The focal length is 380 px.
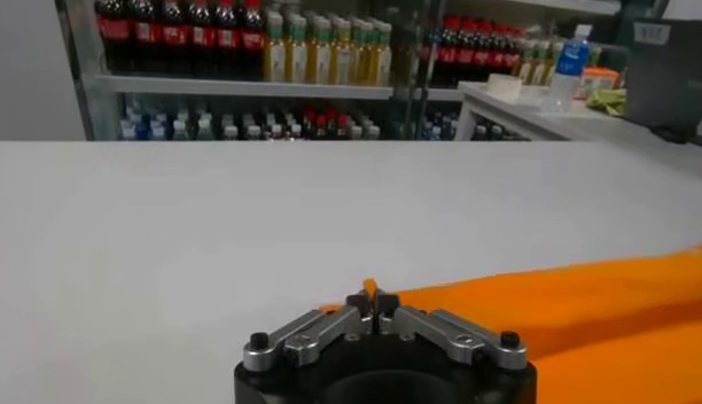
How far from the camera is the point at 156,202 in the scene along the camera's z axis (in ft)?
1.207

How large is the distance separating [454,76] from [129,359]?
141.5cm

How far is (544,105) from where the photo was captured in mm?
1012

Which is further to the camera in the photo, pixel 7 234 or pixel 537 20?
pixel 537 20

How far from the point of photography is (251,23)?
109.2 centimetres

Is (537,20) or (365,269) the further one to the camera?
(537,20)

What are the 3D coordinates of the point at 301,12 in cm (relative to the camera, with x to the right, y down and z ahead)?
(-16.9, -64.2, 128.7)

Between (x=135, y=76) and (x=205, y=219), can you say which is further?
(x=135, y=76)

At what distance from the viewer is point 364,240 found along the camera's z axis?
1.155 feet

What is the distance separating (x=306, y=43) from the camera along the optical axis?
118.6 cm

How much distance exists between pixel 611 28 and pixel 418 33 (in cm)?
99.5

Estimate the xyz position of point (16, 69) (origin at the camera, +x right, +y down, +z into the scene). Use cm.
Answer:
(-109.9, -43.4, 123.5)

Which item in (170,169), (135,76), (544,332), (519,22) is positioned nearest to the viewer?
(544,332)

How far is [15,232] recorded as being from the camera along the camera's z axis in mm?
304

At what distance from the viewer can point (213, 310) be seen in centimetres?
25.7

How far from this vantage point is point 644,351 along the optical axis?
0.256 metres

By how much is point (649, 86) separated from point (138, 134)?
136.8cm

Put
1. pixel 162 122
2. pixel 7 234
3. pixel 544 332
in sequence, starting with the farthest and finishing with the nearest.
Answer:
pixel 162 122, pixel 7 234, pixel 544 332

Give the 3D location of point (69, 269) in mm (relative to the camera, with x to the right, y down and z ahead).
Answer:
(-208, 50, 275)

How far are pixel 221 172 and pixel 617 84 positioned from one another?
50.41 inches

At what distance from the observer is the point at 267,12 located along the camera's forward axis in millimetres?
1159

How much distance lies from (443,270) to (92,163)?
0.395 meters

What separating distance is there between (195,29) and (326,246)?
3.170ft
